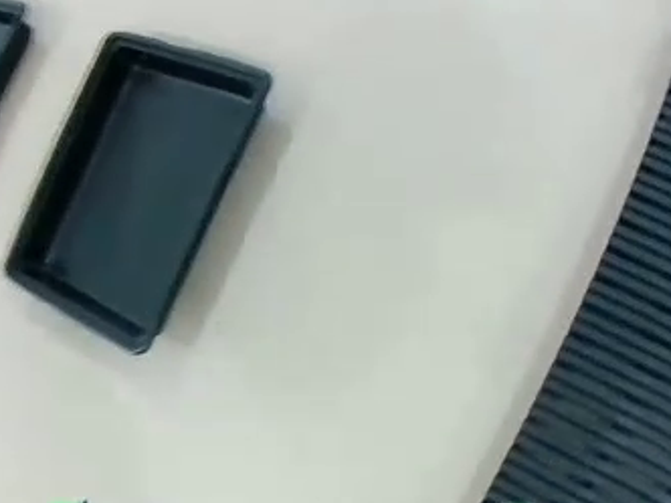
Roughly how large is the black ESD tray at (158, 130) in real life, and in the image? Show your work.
Physical size ≈ 19.0 cm
Edge pixels: (71, 316), (194, 50)
Size in the image = √((194 − 71)² + (316 − 50)²) = 293 px
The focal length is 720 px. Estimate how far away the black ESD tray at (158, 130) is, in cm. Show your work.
Distance = focal length × physical size ÷ size in the image = 720 × 19.0 ÷ 293 = 46.7 cm
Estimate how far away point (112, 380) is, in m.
0.474
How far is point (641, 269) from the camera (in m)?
0.332
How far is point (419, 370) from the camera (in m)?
0.395
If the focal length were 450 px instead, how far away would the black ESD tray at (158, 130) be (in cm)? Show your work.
Distance = focal length × physical size ÷ size in the image = 450 × 19.0 ÷ 293 = 29.2 cm
